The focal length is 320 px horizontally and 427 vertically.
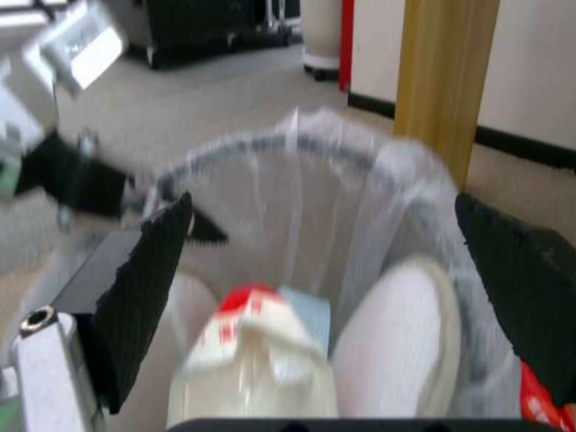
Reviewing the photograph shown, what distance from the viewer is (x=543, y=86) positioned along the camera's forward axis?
2.848ft

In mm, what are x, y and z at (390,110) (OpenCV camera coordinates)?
(401, -311, 1240)

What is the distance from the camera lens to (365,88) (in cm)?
129.3

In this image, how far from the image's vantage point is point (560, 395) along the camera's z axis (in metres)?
0.08

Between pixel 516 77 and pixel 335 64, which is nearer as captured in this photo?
pixel 516 77

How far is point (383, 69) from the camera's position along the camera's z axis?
3.978 ft

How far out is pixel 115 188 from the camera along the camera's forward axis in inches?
6.90

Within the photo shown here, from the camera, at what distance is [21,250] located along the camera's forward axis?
2.631 feet

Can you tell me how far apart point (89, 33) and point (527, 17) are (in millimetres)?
1083

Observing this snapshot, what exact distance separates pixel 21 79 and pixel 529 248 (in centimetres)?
22.1

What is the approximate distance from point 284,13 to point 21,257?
2.04 metres

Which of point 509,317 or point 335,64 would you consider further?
point 335,64

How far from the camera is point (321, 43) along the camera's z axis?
162.6cm

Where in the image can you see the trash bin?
(299, 147)

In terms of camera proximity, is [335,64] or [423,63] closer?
[423,63]

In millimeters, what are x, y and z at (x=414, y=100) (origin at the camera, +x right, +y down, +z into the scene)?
(201, -138, 502)

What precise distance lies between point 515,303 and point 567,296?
18 mm

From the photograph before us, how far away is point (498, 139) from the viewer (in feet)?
3.24
